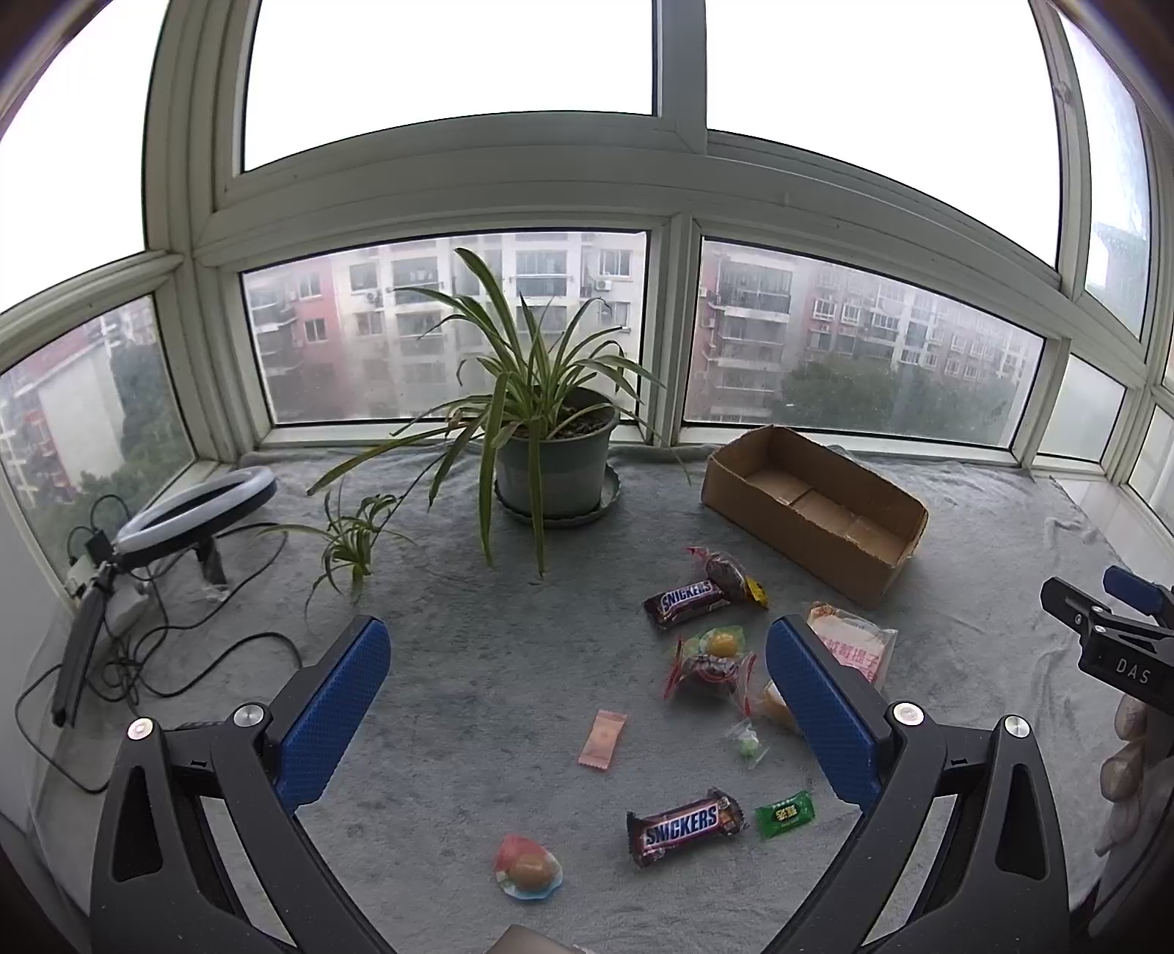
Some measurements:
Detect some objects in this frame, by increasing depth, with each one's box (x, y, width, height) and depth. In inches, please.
- snickers bar: [627, 789, 118, 78], 8.6 in
- green candy wrapper: [755, 790, 60, 48], 9.0 in
- round packaged candy: [725, 718, 43, 50], 11.3 in
- snickers bar: [643, 579, 87, 48], 15.3 in
- potted spider plant: [259, 483, 156, 125], 15.8 in
- potted spider plant: [309, 248, 354, 325], 18.5 in
- cardboard box: [701, 426, 227, 182], 19.4 in
- grey plant saucer: [494, 465, 127, 63], 22.2 in

